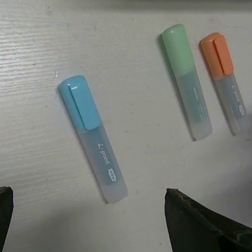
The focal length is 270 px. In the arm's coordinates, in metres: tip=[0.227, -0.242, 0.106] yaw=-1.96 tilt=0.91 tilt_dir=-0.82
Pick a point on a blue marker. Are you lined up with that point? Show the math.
Blue marker: pixel (92, 137)
Where the gripper would land if lowered vertically: (39, 174)
Error right in the image ~ 0.041 m
Error up in the image ~ 0.031 m
Image right, in the arm's axes = (cos(yaw), sin(yaw)) = (cos(-1.96), sin(-1.96)) = (-0.379, -0.925)
Image up, in the arm's axes = (-sin(yaw), cos(yaw)) = (0.925, -0.379)
Move = error right * image right + error up * image up = 0.041 * (-0.379, -0.925) + 0.031 * (0.925, -0.379) = (0.013, -0.050) m
Goal = tip + move = (0.227, -0.242) + (0.013, -0.050) = (0.240, -0.292) m
Length of the move = sqrt(0.013**2 + (-0.050)**2) = 0.052 m
Lined up (within 0.02 m)? 0.052 >= 0.02, so no
